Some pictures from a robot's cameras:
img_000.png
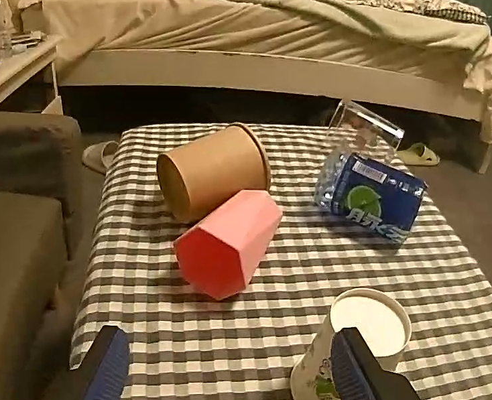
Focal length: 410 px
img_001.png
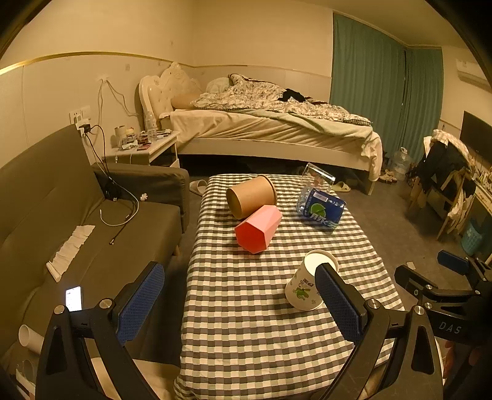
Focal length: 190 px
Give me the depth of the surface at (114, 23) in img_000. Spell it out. one hundred thirty-three centimetres
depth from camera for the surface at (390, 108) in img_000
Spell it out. one hundred seventy-eight centimetres
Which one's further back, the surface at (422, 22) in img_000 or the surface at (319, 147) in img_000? the surface at (422, 22) in img_000
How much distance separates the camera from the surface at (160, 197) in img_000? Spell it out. forty-four centimetres
